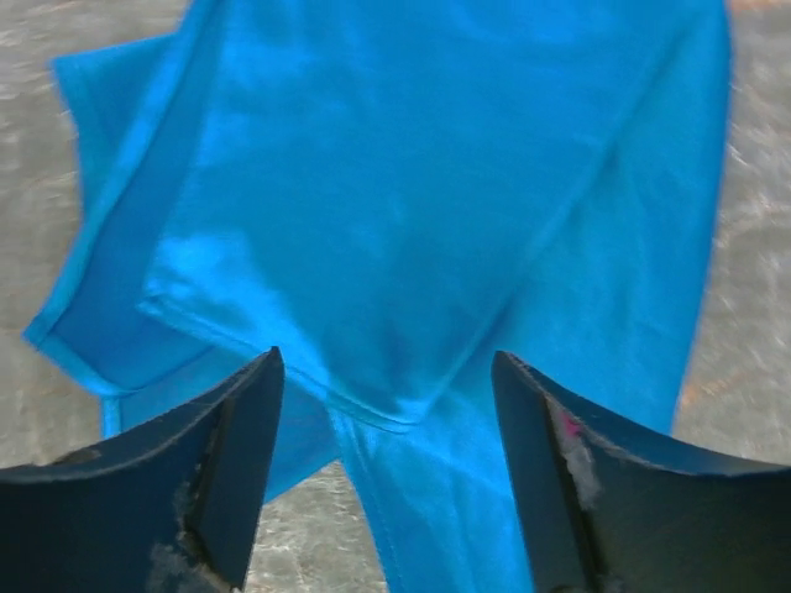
1. Euclidean distance, fingertips → the cloth at (397, 192) in millimeters? Tell me briefly.
79 mm from the fingertips.
